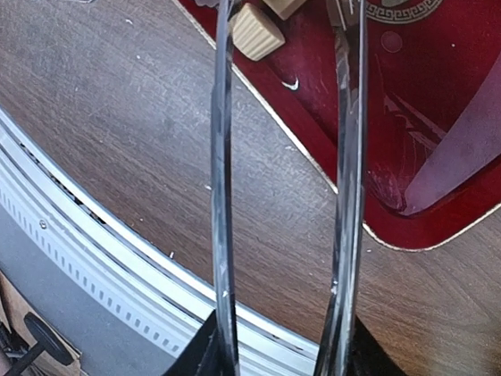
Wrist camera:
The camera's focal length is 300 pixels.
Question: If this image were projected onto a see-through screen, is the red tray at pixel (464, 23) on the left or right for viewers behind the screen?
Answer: left

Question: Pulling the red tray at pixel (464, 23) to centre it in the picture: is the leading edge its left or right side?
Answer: left

